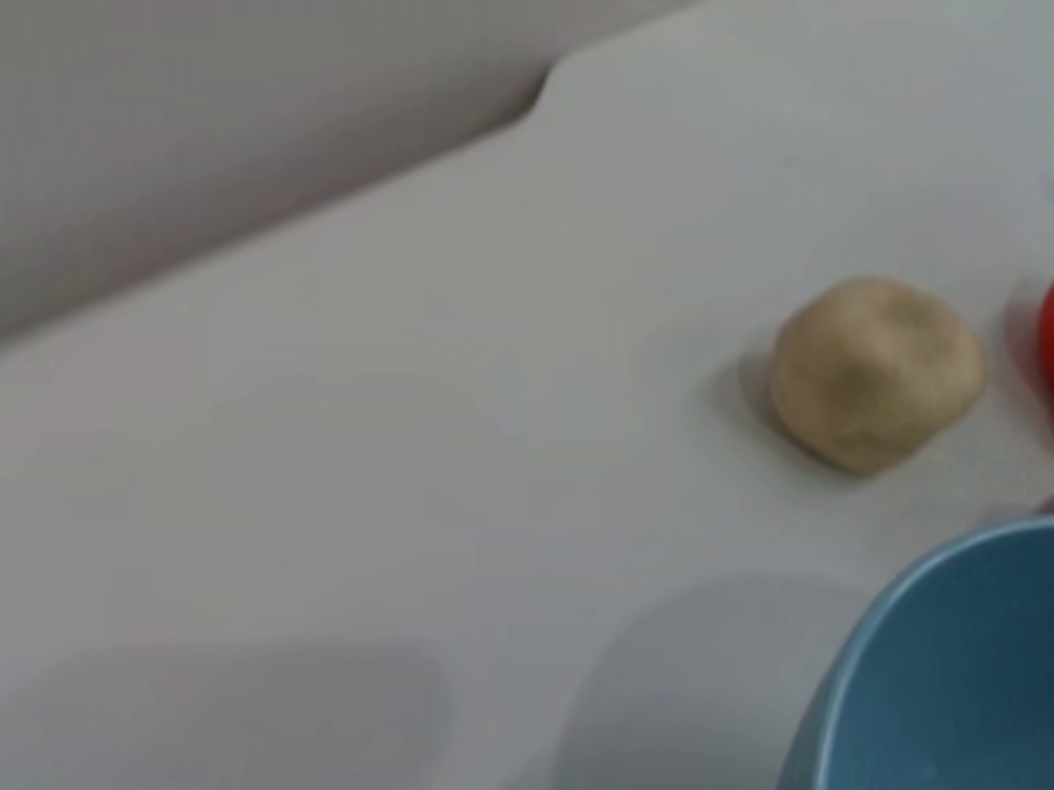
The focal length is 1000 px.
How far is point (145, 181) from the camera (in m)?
0.325
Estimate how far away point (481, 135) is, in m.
0.432
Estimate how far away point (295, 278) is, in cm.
33.5
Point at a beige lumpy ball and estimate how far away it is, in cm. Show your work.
Pixel: (876, 372)
Edges: (785, 435), (952, 308)
Apparent size = sqrt((952 - 785)^2 + (435 - 308)^2) = 210 px
Actual size ≈ 6.2 cm
Depth = focal length * actual size / apparent size = 1000 * 6.2 / 210 = 29.5 cm
